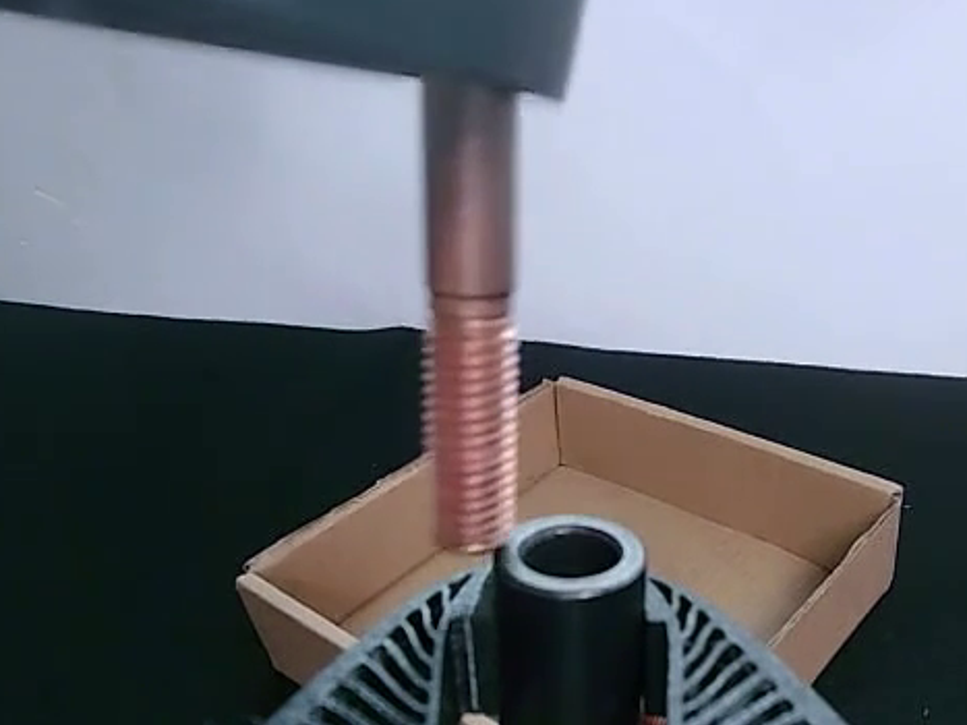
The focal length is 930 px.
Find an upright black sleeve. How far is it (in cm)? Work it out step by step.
Position in the image: (566, 676)
Opposite edges: (497, 670), (645, 670)
Apparent size = 645 - 497 = 148 px
True size ≈ 1.9 cm
Distance = focal length · true size / apparent size = 930 · 1.9 / 148 = 11.9 cm
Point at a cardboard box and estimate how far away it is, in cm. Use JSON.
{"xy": [769, 489], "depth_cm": 38.9}
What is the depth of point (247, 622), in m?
0.345
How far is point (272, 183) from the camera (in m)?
0.553
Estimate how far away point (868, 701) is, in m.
0.320
